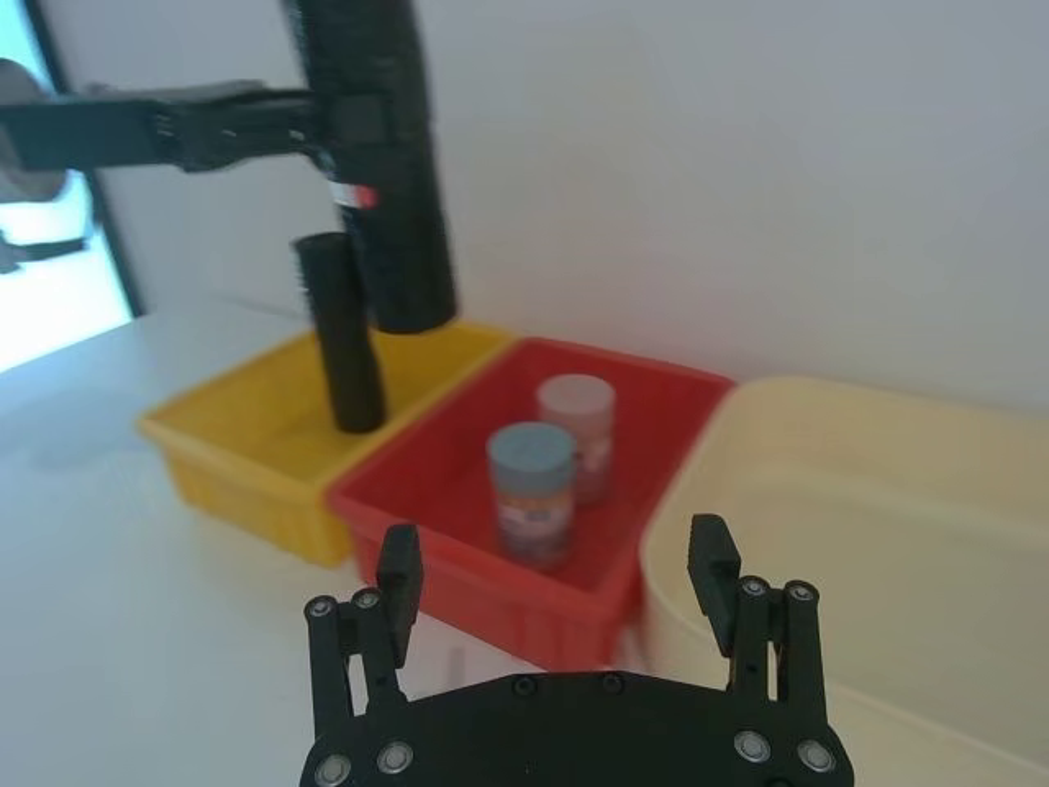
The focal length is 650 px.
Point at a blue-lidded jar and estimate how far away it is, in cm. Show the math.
Position in the image: (530, 451)
Endpoints: (495, 493), (573, 497)
Apparent span = √((573 - 495)² + (497 - 493)²) = 78 px
True span ≈ 4.6 cm
Depth = focal length × true span / apparent span = 650 × 4.6 / 78 = 38.3 cm
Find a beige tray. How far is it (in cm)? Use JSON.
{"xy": [897, 500], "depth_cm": 43.9}
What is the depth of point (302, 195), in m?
0.631
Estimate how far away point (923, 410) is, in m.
0.421
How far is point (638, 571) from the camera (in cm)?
31.2
